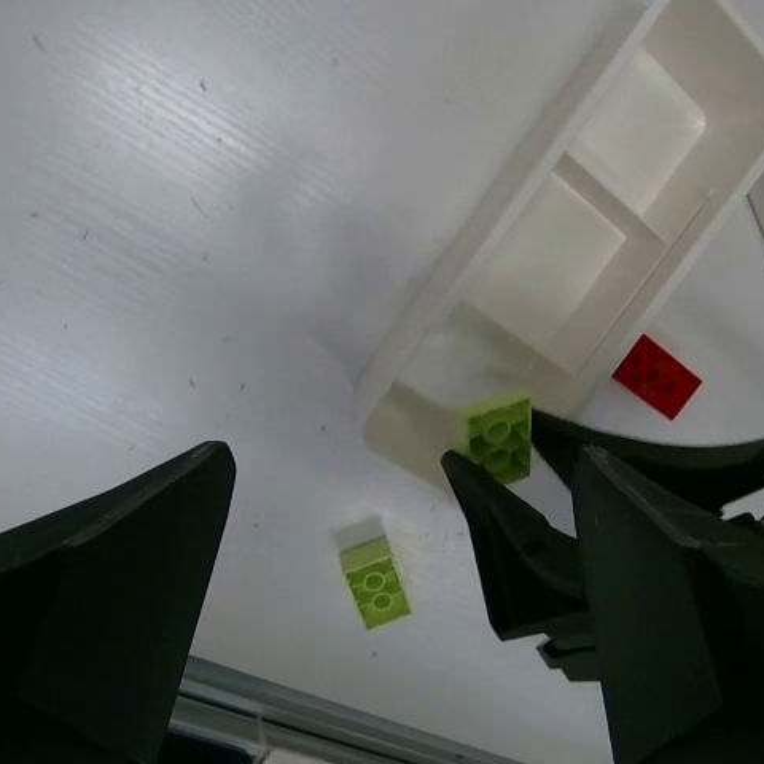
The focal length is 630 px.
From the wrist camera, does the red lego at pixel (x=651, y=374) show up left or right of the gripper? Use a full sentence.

To center on the red lego at pixel (x=651, y=374), the arm must translate right.

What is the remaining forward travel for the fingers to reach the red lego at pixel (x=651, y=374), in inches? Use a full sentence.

The approach depth from the fingertips to the red lego at pixel (x=651, y=374) is about 6.5in.

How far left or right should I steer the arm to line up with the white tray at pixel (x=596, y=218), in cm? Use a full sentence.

Measured left/right from the fingertips, the white tray at pixel (x=596, y=218) sits 10.7cm to the right.

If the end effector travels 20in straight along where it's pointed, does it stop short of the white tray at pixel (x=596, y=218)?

no

